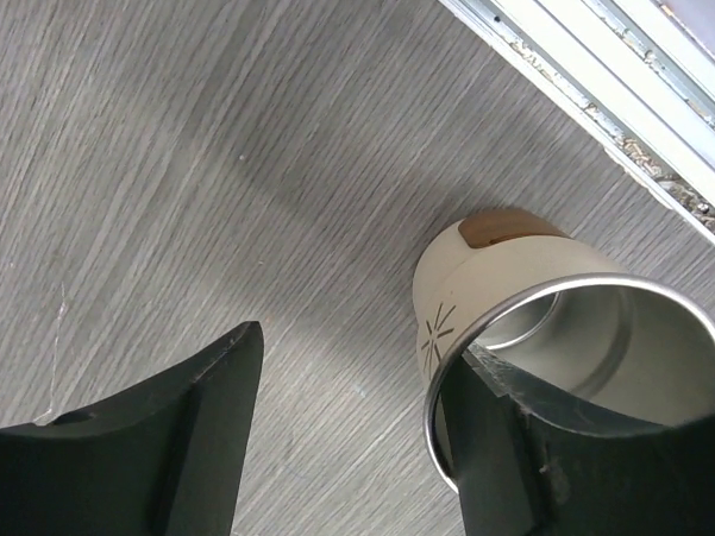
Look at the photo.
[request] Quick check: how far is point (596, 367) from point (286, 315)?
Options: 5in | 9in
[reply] 5in
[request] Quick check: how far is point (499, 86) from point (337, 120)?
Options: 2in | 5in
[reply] 2in
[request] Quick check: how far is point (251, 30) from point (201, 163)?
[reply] 2in
